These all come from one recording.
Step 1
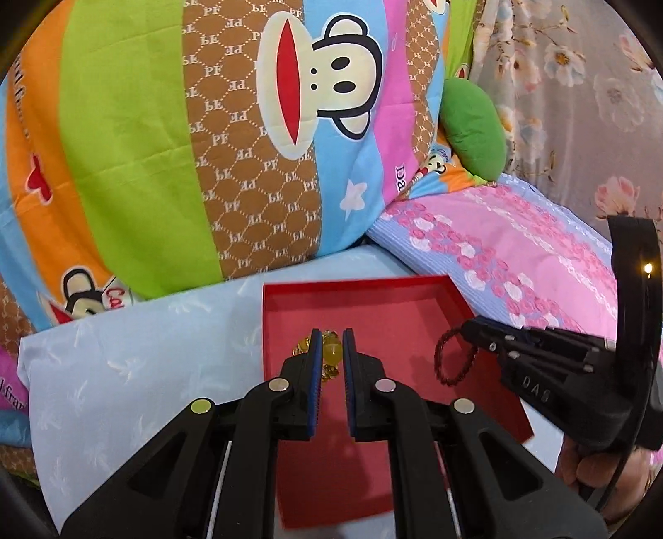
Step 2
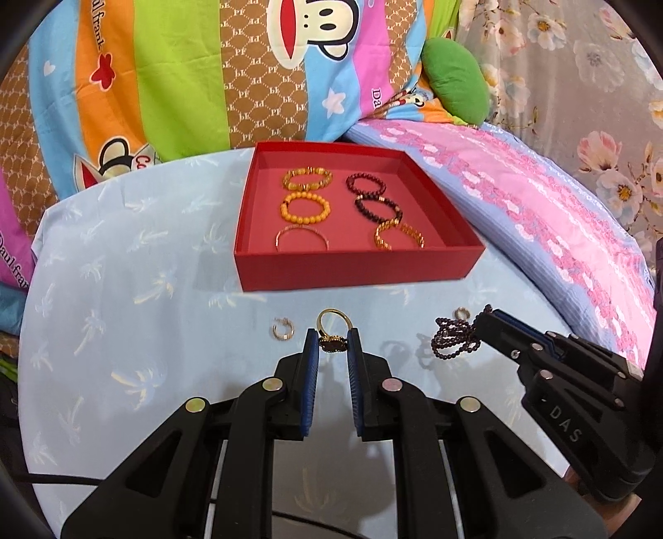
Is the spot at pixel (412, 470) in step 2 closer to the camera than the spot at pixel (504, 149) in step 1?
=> Yes
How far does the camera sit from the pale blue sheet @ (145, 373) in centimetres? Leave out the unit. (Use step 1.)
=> 21.3
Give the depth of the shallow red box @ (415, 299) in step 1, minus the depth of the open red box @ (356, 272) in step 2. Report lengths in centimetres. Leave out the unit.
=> 11.5
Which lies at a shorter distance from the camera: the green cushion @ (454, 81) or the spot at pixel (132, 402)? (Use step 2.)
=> spot at pixel (132, 402)
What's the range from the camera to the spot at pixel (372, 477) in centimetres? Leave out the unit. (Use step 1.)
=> 17.1
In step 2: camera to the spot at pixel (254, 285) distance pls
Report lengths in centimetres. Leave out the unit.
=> 21.4
